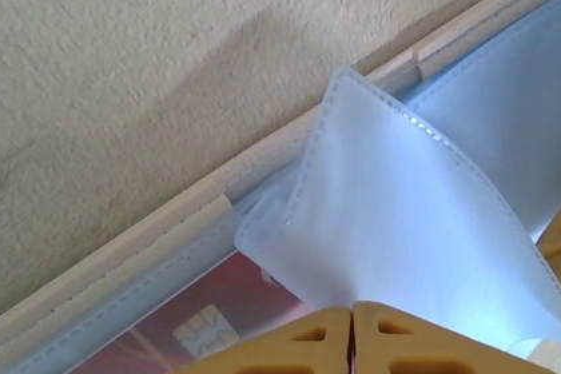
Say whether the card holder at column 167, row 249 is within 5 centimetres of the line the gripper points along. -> yes
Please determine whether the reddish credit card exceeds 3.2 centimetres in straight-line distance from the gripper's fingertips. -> no
